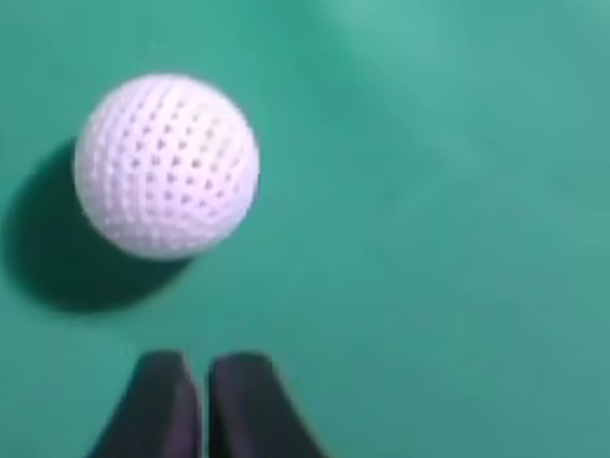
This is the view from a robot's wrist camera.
Depth to pixel (x=552, y=402), please. In cm, please. Round it. Just the number.
27
At what distance from the camera does pixel (x=529, y=423) appear? In cm, please. Round it. Just the number.
27
Please report the distance between the lens and pixel (x=336, y=120). In cm, please. Round it. Just the number.
26
Find the distance between pixel (x=240, y=292) and the camera. In cm, please. Round it. Just the number.
26
What is the direct line distance between pixel (x=263, y=250) and pixel (x=599, y=313)? In cm, please. Round it. Just the number.
7
How much distance separates the camera from pixel (x=599, y=313)? In cm, please. Round it. Just the number.
26
